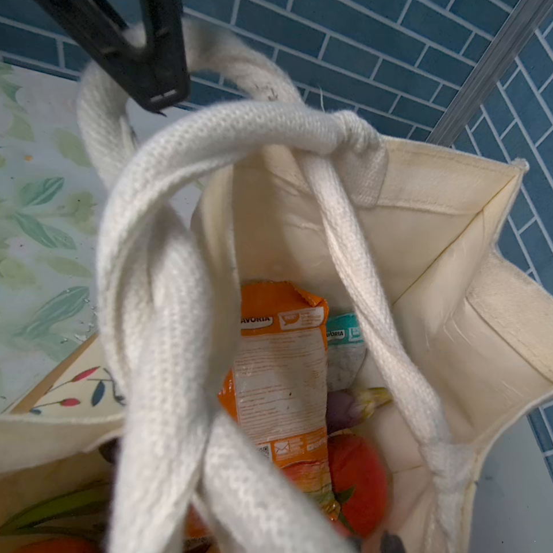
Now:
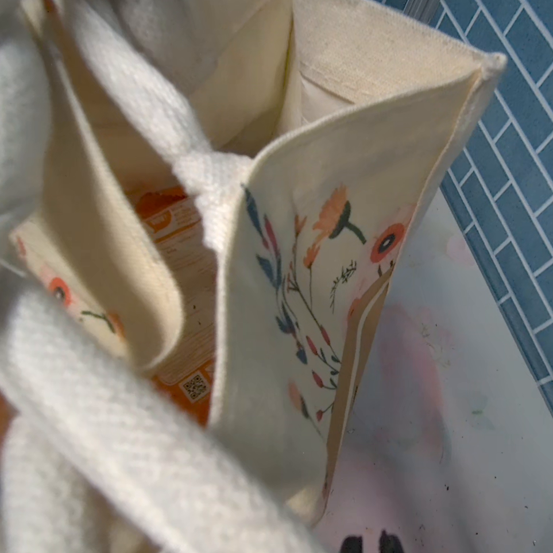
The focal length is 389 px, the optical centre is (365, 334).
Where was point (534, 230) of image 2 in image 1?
hidden
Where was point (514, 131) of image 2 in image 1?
[537, 228]
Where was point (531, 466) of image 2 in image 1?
[535, 534]
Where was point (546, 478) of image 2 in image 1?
[548, 547]
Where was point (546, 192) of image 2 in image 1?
out of view
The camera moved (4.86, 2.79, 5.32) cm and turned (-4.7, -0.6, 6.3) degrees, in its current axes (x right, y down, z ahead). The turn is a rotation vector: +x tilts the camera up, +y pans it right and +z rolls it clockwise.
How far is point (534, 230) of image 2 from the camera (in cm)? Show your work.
In image 1: hidden, so can't triangulate
Estimated depth ~ 52.7 cm
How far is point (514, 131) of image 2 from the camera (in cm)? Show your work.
In image 1: (537, 228)
Lens distortion: small, but non-square pixels can throw off triangulation
Estimated depth ~ 53.2 cm
